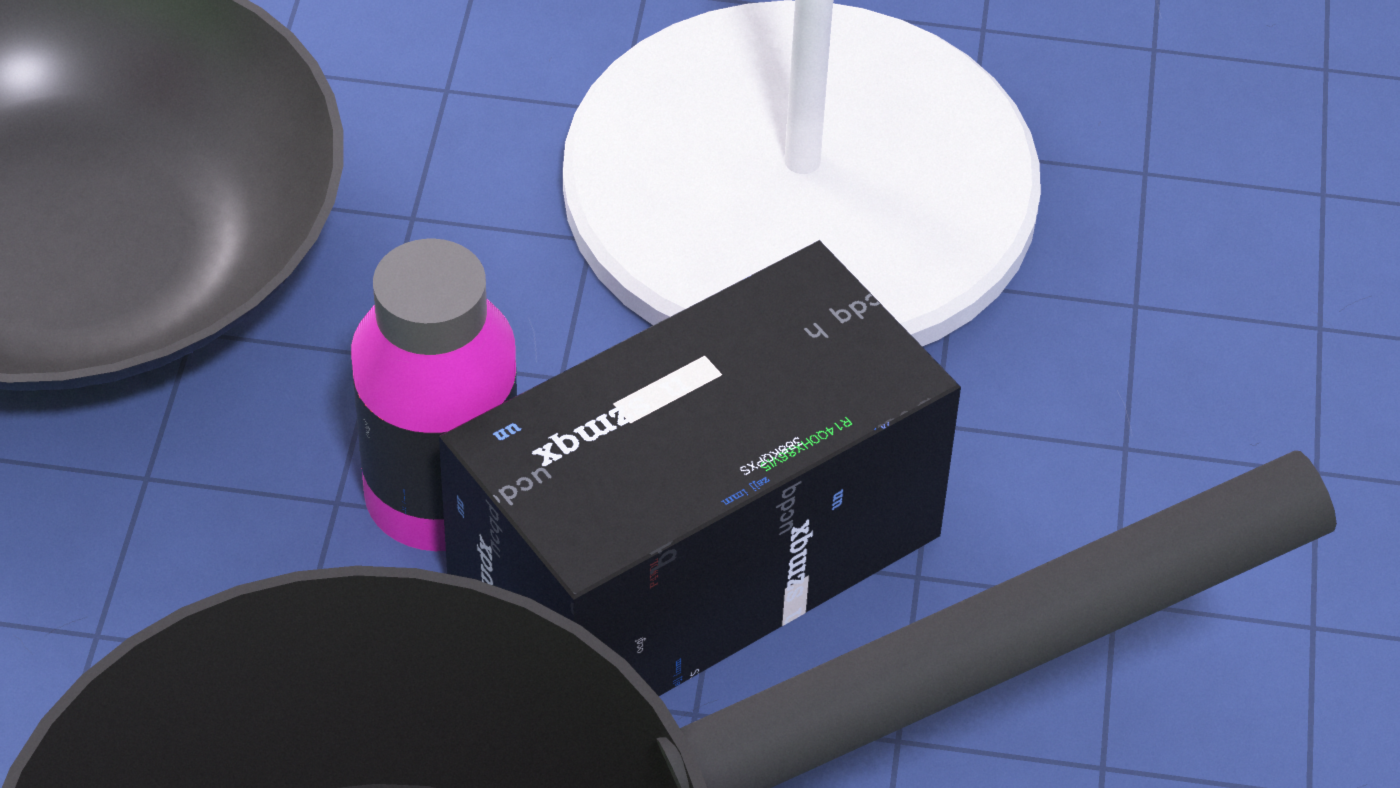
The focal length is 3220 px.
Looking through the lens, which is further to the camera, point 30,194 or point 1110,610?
point 30,194

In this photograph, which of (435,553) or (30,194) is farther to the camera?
(30,194)

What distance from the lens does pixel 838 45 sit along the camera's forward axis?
3.370ft

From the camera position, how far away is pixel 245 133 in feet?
3.265

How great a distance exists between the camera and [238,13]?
996 mm

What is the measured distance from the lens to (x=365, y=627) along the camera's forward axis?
0.807 meters

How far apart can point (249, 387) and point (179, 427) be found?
2.5 cm

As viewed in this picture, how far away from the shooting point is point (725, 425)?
2.813 ft

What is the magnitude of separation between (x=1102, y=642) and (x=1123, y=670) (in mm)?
11

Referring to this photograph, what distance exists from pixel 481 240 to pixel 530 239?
15mm

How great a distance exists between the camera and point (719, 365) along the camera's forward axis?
2.856 ft

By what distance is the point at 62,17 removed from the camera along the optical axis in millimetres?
1009

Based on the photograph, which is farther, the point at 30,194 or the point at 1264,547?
the point at 30,194

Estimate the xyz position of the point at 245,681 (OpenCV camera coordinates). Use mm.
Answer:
(-115, 72, 812)

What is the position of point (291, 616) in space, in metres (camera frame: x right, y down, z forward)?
(-0.101, 0.055, 0.799)

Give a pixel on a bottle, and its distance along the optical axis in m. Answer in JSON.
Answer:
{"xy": [424, 379], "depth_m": 0.862}

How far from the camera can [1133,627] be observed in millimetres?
904

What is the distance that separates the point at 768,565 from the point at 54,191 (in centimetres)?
27.1
